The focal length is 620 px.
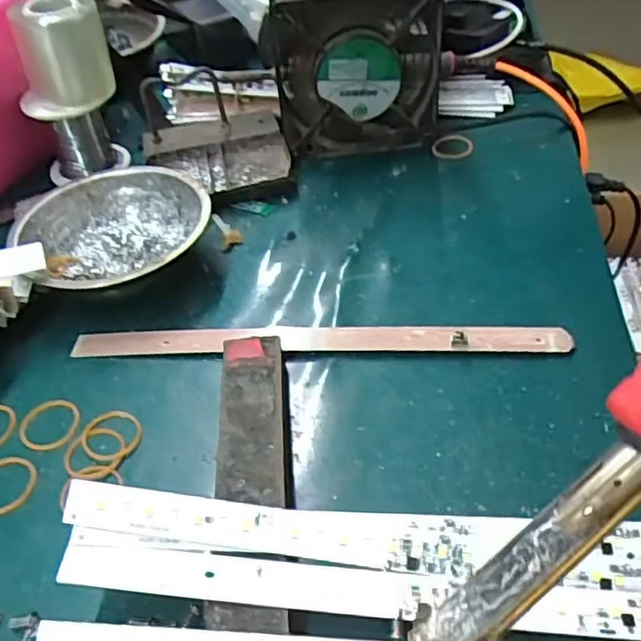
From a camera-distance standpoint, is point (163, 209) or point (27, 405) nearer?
point (27, 405)

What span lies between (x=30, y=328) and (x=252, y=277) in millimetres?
144

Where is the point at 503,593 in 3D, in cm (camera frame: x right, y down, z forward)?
(5.1, 7.6, 17.2)

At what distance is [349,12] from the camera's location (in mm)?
448

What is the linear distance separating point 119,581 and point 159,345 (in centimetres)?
15.5

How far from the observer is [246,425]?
30.2 centimetres

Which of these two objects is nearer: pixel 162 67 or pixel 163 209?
pixel 163 209

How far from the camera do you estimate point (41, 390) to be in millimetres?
353

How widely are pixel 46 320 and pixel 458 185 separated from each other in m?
0.304

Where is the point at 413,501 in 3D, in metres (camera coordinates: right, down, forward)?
(0.043, 0.083, 0.285)

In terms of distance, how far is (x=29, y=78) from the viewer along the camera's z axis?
0.467 meters

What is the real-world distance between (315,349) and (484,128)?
253mm

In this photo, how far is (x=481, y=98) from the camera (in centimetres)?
53.3

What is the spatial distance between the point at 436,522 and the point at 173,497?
0.109 meters

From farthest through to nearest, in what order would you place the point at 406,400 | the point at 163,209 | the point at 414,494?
the point at 163,209
the point at 406,400
the point at 414,494

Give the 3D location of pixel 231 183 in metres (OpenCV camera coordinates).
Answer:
(-0.069, -0.106, 0.485)

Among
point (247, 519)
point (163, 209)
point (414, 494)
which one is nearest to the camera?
point (247, 519)

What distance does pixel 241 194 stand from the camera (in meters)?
0.469

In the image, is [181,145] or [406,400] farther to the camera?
[181,145]

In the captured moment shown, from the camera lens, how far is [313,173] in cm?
49.8

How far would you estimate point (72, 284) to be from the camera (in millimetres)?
360

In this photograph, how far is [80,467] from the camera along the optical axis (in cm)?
30.9

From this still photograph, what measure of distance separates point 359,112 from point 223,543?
34.8 cm
